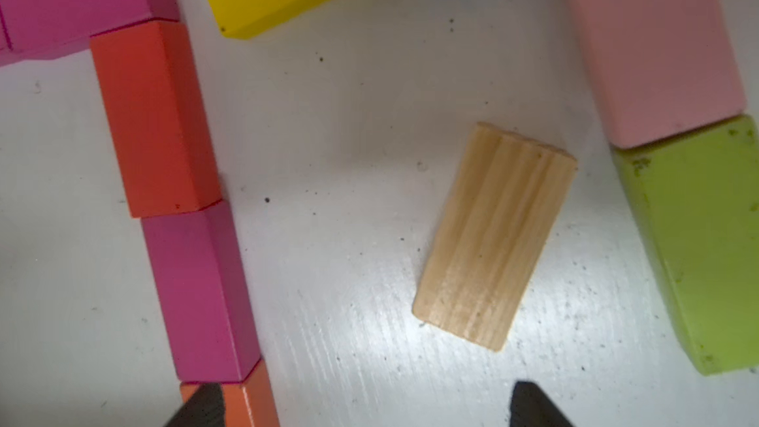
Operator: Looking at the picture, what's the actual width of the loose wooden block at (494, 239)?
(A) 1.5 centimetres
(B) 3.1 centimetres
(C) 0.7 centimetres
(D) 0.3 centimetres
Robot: B
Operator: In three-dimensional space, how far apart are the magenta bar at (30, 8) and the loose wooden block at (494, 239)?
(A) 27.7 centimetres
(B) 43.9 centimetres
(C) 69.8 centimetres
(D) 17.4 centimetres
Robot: D
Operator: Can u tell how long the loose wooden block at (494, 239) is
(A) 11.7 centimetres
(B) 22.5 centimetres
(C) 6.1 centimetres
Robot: C
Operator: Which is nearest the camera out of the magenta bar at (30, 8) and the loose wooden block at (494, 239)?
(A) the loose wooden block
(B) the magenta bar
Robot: A
